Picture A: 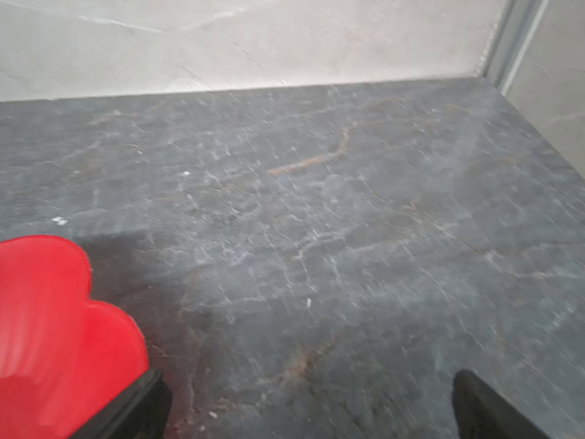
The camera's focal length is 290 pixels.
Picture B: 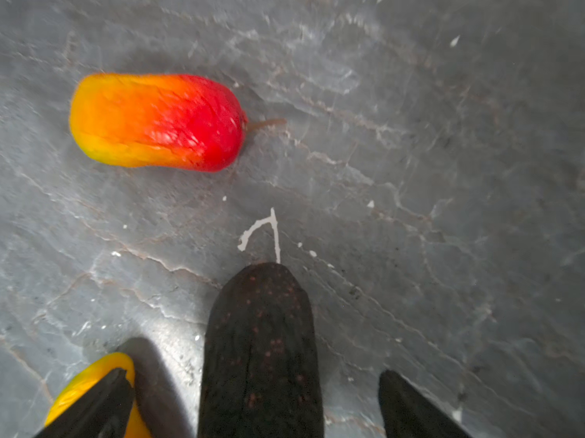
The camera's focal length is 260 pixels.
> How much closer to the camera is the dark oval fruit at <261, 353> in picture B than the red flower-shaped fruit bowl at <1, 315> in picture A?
0.085 meters
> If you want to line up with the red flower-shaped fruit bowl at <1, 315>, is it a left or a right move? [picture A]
Left
